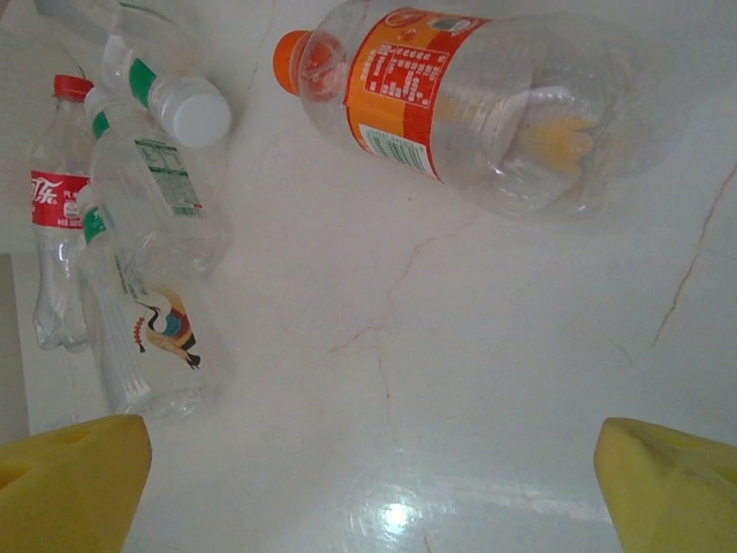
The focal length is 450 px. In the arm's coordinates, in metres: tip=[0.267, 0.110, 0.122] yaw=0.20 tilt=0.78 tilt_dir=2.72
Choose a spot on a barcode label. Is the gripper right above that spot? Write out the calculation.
Barcode label: at (408, 152)
Going straight down, the gripper lands at: (544, 352)
Gap right in the picture ≈ -0.032 m
Gap up in the picture ≈ 0.073 m
Picture right, in the arm's axes = (cos(yaw), sin(yaw)) = (cos(0.20), sin(0.20)) = (0.980, 0.199)
Picture up, in the arm's axes = (-sin(yaw), cos(yaw)) = (-0.199, 0.980)
Move = gap right × picture right + gap up × picture up = -0.032 × (0.980, 0.199) + 0.073 × (-0.199, 0.980) = (-0.046, 0.065) m
Goal = tip + move = (0.267, 0.110) + (-0.046, 0.065) = (0.221, 0.175) m
Distance to move = √((-0.046)² + 0.065²) = 0.080 m
Lined up (within 0.02 m)? 0.080 ≥ 0.02, so no
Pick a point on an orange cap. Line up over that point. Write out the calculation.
Orange cap: at (290, 48)
Going straight down, the gripper lands at: (544, 352)
Gap right in the picture ≈ -0.102 m
Gap up in the picture ≈ 0.131 m
Picture right, in the arm's axes = (cos(yaw), sin(yaw)) = (cos(0.20), sin(0.20)) = (0.980, 0.199)
Picture up, in the arm's axes = (-sin(yaw), cos(yaw)) = (-0.199, 0.980)
Move = gap right × picture right + gap up × picture up = -0.102 × (0.980, 0.199) + 0.131 × (-0.199, 0.980) = (-0.126, 0.108) m
Goal = tip + move = (0.267, 0.110) + (-0.126, 0.108) = (0.141, 0.218) m
Distance to move = √((-0.126)² + 0.108²) = 0.166 m
Lined up before moving (within 0.02 m)? 0.166 ≥ 0.02, so no
